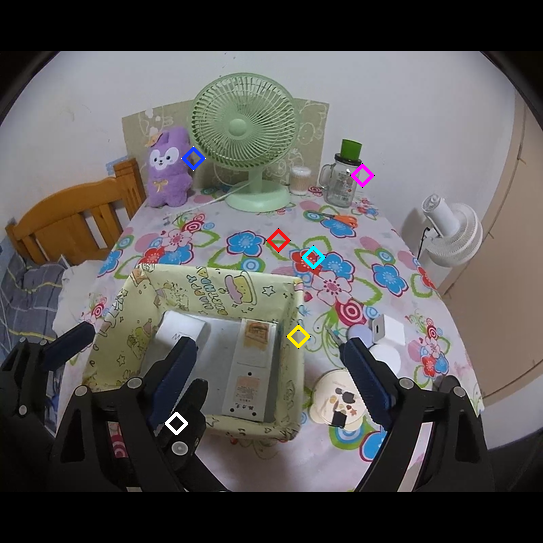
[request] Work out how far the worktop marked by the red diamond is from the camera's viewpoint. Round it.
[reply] 0.41 m
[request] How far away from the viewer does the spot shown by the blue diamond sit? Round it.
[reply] 0.50 m
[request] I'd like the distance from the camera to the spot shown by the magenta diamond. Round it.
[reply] 0.59 m
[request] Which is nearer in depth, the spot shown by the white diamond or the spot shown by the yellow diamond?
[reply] The spot shown by the white diamond
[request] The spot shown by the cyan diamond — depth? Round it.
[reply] 0.38 m
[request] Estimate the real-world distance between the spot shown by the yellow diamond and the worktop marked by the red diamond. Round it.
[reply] 0.27 m
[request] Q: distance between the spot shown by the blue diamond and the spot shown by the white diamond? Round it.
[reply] 0.63 m
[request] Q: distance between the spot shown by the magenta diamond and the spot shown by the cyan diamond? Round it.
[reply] 0.45 m
